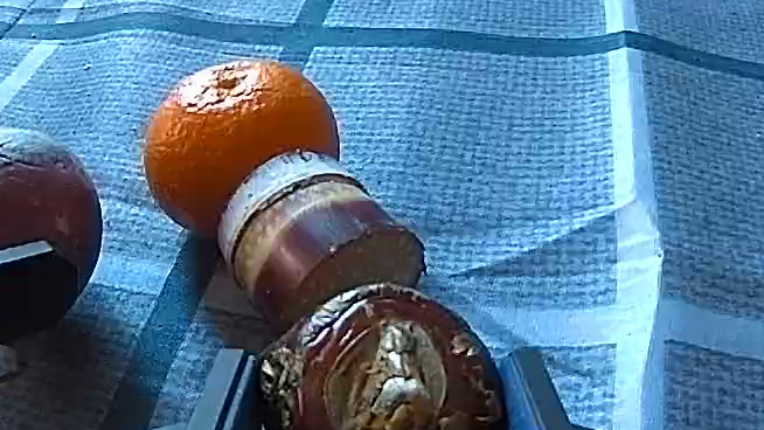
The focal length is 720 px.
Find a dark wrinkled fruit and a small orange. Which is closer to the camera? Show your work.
Dark wrinkled fruit: at (380, 399), depth ≈ 10.3 cm
Small orange: at (244, 113), depth ≈ 15.7 cm
Compare the depths: 10.3 < 15.7
Answer: dark wrinkled fruit
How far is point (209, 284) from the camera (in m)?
0.17
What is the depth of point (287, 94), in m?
0.16
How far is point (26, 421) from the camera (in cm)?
14.2
